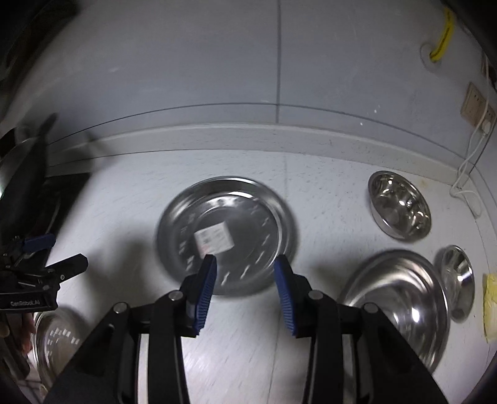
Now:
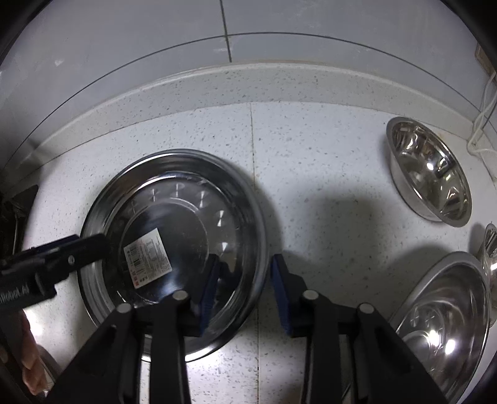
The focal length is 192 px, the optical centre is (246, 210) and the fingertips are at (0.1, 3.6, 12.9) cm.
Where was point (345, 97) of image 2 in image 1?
[349, 155]
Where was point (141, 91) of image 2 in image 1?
[210, 128]
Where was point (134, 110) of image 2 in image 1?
[201, 139]
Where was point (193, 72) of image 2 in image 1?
[250, 125]
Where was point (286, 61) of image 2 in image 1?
[314, 127]
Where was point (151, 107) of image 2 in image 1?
[215, 141]
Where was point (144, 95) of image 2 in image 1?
[212, 131]
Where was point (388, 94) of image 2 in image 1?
[381, 153]
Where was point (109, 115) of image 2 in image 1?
[179, 137]
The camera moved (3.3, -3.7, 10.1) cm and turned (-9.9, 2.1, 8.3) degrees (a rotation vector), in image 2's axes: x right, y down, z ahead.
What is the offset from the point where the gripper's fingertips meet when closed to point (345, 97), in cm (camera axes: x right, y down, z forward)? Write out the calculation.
In image 1: (349, 155)
Lens distortion: too large to triangulate
Estimated depth ≈ 18.5 cm
Right of the camera ≈ 12.3 cm
Down from the camera ≈ -14.1 cm
Offset = (right, down, depth) - fingertips = (12.3, -14.1, 18.5) - (0.1, 3.6, 12.9) = (12.2, -17.7, 5.6) cm
Between the fingers? no
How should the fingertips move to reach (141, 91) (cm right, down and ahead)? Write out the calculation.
In image 1: (210, 128)
Lens distortion: too large to triangulate
Estimated depth ≈ 17.6 cm
Right of the camera ≈ -13.0 cm
Down from the camera ≈ -14.7 cm
Offset = (right, down, depth) - fingertips = (-13.0, -14.7, 17.6) - (0.1, 3.6, 12.9) = (-13.1, -18.3, 4.7) cm
Between the fingers? no
